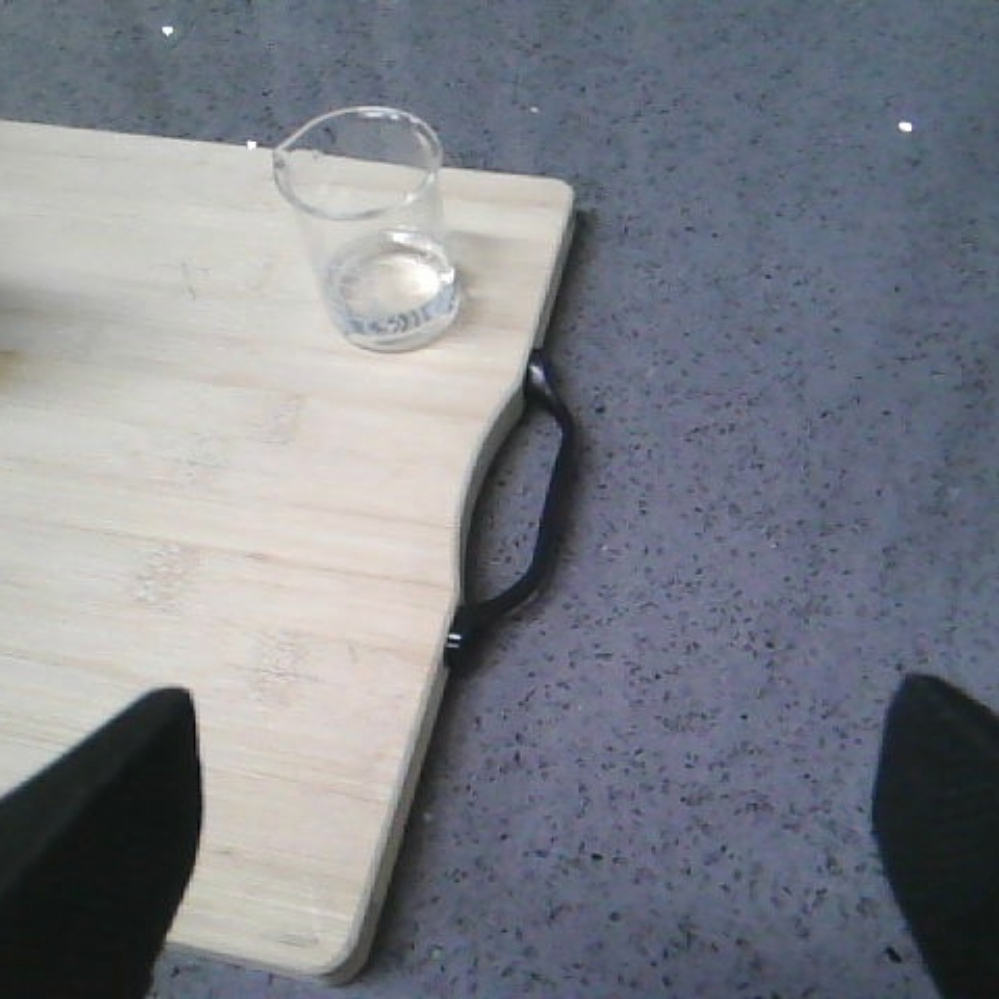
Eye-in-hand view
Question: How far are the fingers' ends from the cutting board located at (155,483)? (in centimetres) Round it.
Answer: 23 centimetres

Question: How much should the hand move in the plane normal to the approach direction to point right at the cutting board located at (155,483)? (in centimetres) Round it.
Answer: 12 centimetres to the left, 4 centimetres down

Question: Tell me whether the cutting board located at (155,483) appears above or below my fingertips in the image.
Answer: above

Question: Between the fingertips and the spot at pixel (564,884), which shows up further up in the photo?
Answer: the fingertips

